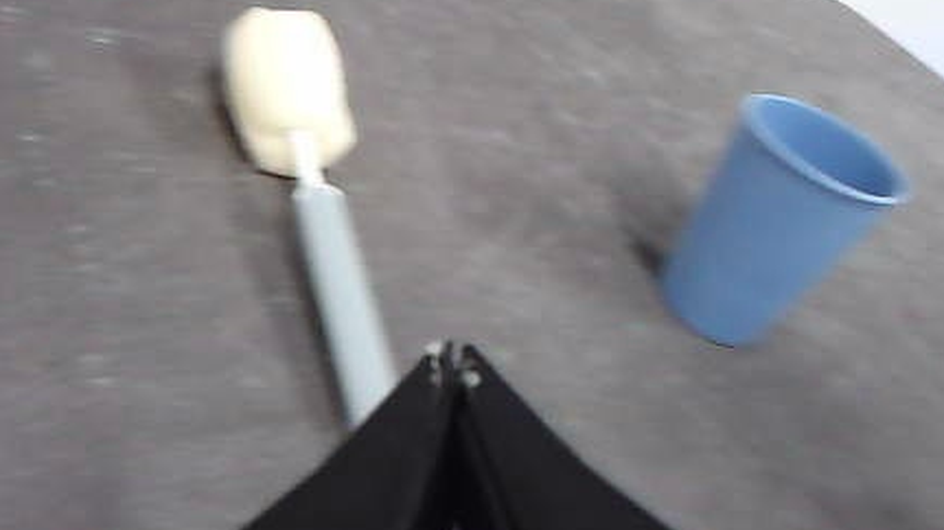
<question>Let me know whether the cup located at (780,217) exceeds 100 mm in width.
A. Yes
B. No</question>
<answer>B</answer>
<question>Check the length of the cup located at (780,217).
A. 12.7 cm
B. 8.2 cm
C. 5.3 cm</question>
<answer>A</answer>
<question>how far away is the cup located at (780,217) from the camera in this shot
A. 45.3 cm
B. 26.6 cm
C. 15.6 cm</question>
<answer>A</answer>
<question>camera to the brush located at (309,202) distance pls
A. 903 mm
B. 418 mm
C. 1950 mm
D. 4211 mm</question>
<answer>B</answer>
